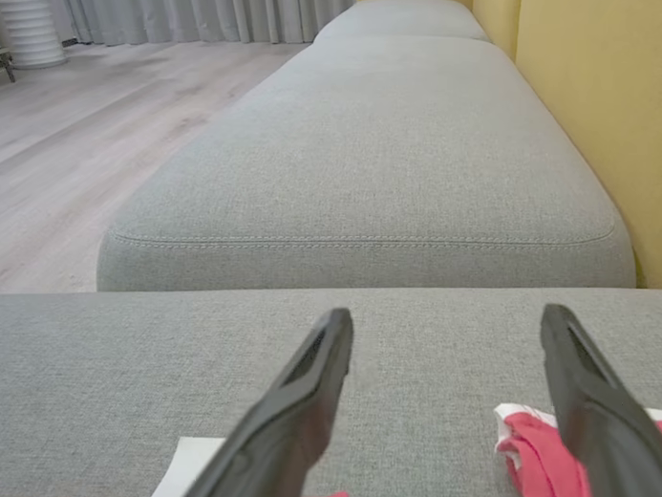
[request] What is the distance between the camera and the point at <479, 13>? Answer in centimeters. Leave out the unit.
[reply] 188.6
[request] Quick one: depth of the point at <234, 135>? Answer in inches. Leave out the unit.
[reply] 25.3
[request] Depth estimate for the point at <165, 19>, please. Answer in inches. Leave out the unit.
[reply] 138.1
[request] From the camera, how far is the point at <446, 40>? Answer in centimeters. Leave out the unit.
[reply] 117.5
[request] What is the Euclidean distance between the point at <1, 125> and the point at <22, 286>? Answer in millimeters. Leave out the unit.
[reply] 1294
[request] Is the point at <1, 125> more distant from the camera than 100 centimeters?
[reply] Yes
